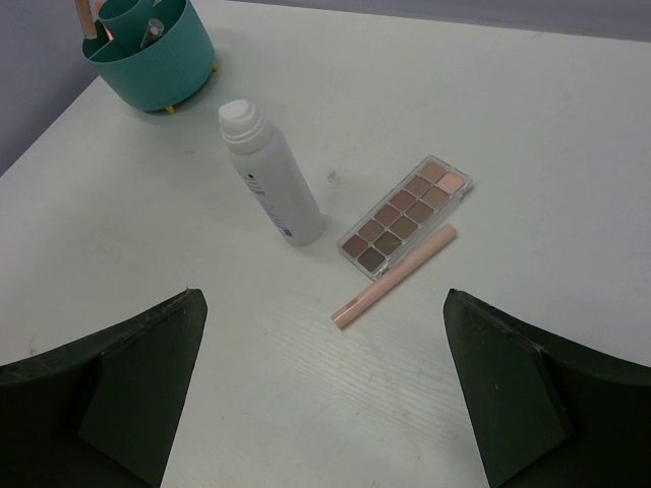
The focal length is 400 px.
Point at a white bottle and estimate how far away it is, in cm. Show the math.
Pixel: (270, 173)
Edge pixels: (247, 184), (294, 159)
Size in pixels = √((294 − 247)² + (184 − 159)²) = 53 px
Real size ≈ 4.0 cm
Distance from the camera = focal length × real size / size in pixels = 400 × 4.0 / 53 = 30.2 cm
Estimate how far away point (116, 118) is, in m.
0.568
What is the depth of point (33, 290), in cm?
44.7
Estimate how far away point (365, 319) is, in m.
0.331
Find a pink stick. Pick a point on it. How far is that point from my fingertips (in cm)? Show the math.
Where the fingertips would meet: at (322, 298), depth ≈ 14.9 cm
Pink stick: at (396, 277), depth ≈ 33.5 cm
Forward = object depth − fingertip depth = 33.5 − 14.9 = 18.6 cm
Right of the fingertips ≈ 6.2 cm
Down from the fingertips ≈ 0.8 cm
Total distance = √(forward² + right² + down²) = √(18.6² + 6.2² + 0.8²) = 19.6 cm
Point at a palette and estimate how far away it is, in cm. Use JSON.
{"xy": [405, 216], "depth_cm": 36.4}
